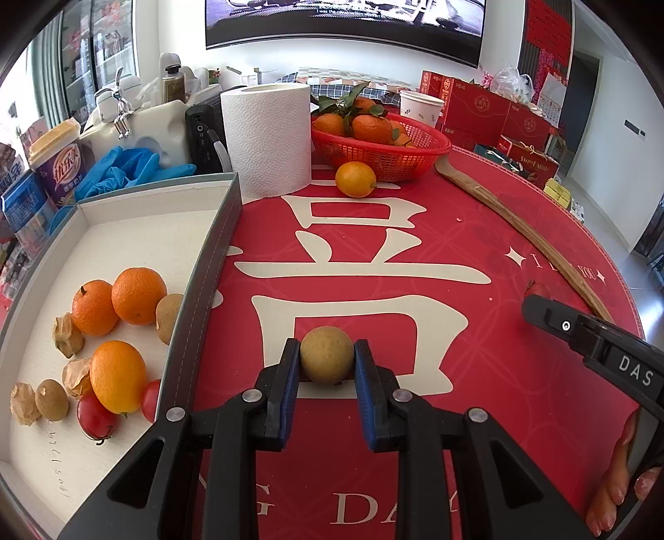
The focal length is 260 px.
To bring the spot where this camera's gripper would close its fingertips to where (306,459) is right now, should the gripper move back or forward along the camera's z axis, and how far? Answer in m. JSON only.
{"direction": "back", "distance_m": 0.036}

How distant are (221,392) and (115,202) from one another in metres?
0.22

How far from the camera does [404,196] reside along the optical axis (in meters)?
0.23

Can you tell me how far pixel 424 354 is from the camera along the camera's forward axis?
0.13 metres

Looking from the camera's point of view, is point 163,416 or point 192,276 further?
point 192,276

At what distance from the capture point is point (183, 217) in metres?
0.20

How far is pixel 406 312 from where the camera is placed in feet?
0.48

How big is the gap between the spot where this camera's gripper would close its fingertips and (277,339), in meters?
0.03

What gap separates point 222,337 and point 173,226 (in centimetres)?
12.3

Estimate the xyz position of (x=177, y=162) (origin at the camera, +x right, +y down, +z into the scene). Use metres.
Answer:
(-0.160, -0.131, 0.219)

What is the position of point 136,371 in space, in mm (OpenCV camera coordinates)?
(-91, 42, 92)

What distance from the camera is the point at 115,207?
185 mm

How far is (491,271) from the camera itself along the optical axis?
174 millimetres

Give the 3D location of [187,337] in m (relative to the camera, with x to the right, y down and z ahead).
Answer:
(-0.064, 0.025, 0.105)

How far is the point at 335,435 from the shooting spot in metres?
0.10

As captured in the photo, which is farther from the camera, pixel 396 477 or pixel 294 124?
pixel 294 124

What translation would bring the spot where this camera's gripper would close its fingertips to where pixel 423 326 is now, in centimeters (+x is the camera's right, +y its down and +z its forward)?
(5.8, -1.0, 1.1)

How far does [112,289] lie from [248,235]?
108mm

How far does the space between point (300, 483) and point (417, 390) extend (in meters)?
0.07

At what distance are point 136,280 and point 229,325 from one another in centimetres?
6.0

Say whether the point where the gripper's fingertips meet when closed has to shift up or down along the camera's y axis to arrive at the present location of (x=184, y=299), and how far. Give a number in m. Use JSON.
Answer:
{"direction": "up", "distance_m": 0.028}

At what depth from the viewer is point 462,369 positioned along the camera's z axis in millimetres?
124

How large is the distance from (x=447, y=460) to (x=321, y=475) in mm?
63

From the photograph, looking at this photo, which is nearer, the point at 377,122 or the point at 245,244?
the point at 245,244

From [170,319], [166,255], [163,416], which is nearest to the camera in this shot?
[163,416]

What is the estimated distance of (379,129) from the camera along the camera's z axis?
20.5 cm

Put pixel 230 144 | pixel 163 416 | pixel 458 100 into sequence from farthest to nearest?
pixel 458 100 → pixel 230 144 → pixel 163 416
